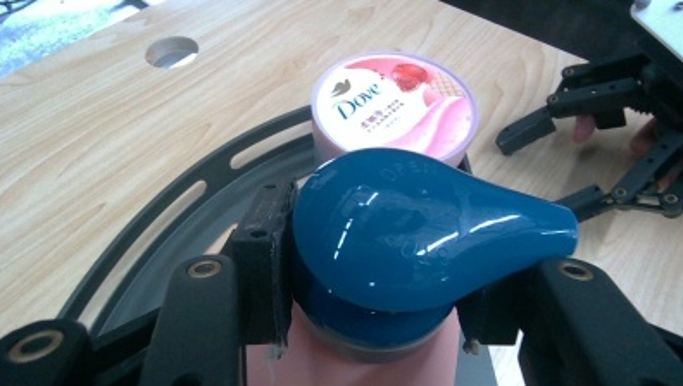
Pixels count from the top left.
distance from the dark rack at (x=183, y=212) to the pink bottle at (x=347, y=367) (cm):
18.4
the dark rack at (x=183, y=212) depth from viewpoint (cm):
24.0
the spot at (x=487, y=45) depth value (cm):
37.6
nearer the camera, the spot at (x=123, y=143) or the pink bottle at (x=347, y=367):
pink bottle at (x=347, y=367)
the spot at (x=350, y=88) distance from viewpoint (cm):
22.3
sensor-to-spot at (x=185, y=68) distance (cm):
34.1
